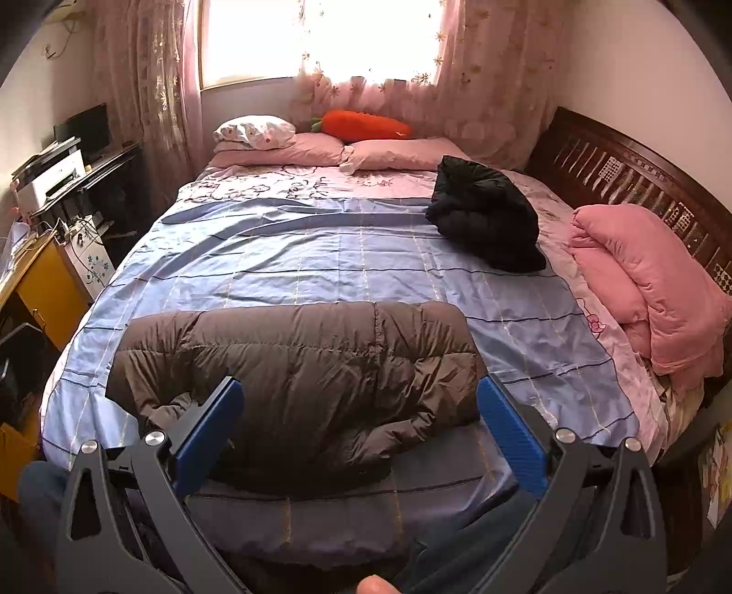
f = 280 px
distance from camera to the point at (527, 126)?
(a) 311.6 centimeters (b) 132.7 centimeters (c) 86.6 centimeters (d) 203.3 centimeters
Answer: (b)
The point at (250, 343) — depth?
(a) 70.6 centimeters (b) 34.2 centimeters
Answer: (b)
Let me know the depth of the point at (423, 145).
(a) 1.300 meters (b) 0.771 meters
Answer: (a)
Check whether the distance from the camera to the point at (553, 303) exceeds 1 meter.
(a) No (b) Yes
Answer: (a)
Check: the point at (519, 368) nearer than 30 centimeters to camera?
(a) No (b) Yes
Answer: (a)
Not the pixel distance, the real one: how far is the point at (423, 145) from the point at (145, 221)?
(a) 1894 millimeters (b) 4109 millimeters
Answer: (a)
